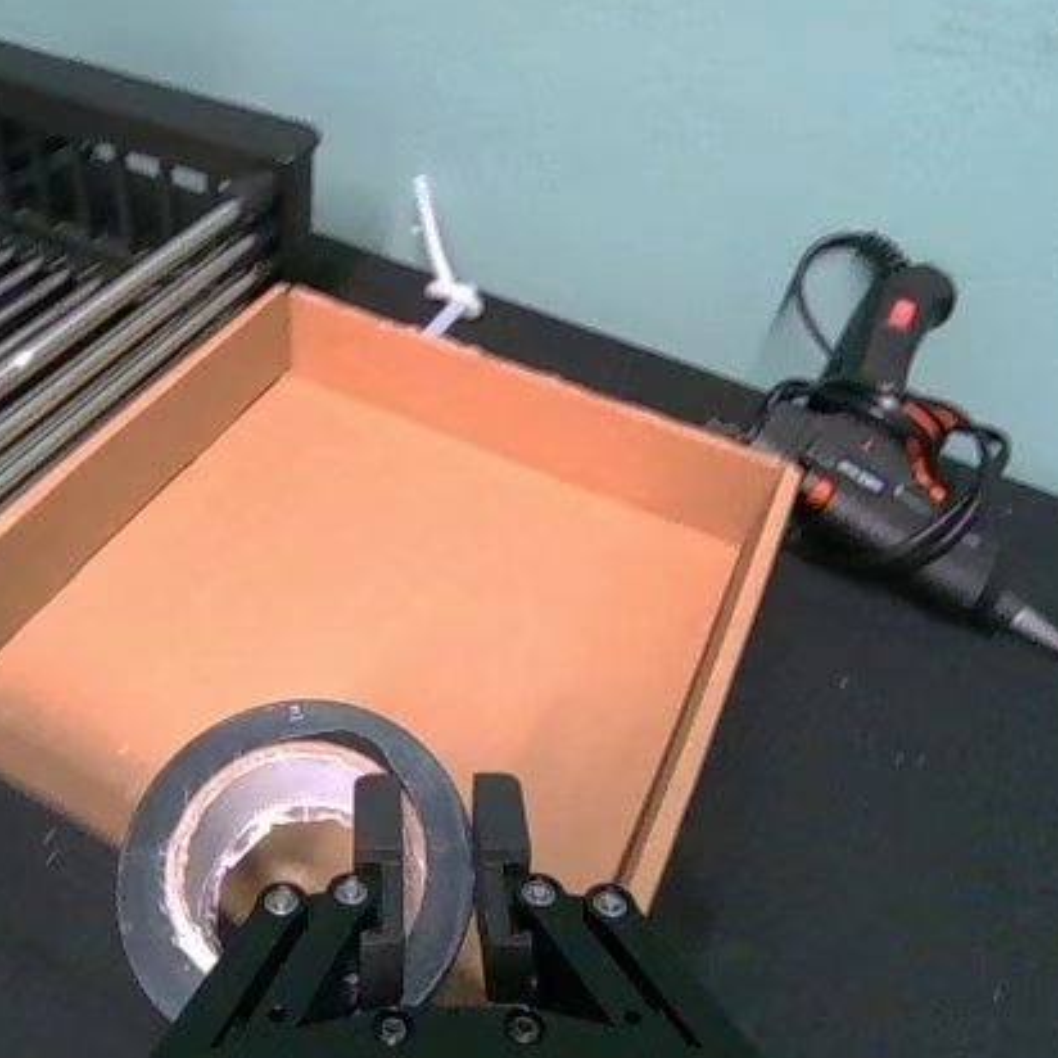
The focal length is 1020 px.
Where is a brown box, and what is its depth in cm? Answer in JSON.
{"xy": [386, 520], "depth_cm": 35.3}
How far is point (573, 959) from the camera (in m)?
0.14
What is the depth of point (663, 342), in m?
0.45
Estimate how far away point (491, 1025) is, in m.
0.12
